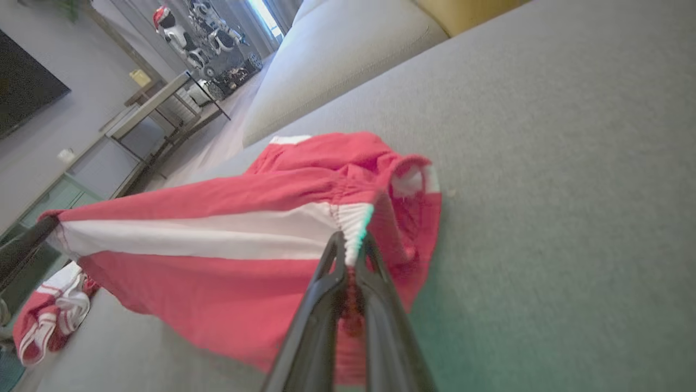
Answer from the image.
[request] Camera distance of the spot at pixel column 492, row 188?
[reply] 18.5 centimeters
[request] How far is the spot at pixel column 638, row 230 from where the picture was taken?
[reply] 13.2 centimeters
[request] Depth estimate for the spot at pixel column 297, row 138, please.
[reply] 35.2 centimeters
